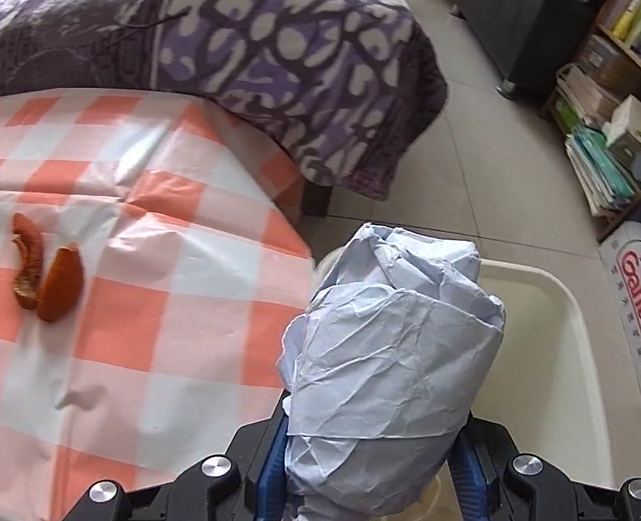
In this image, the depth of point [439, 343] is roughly 8 cm.
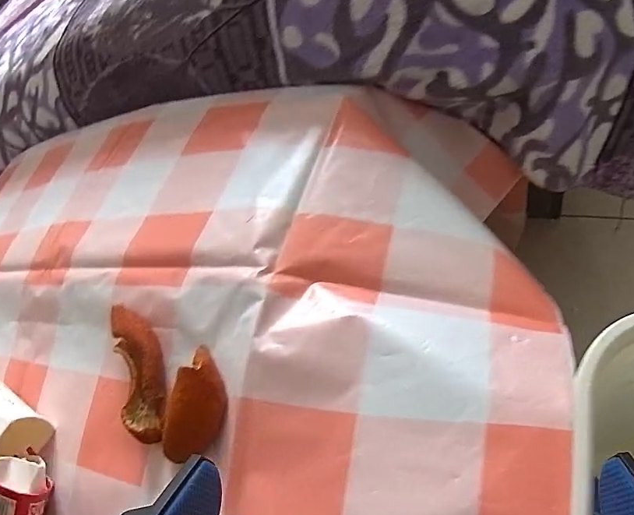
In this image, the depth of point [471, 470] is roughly 17 cm.
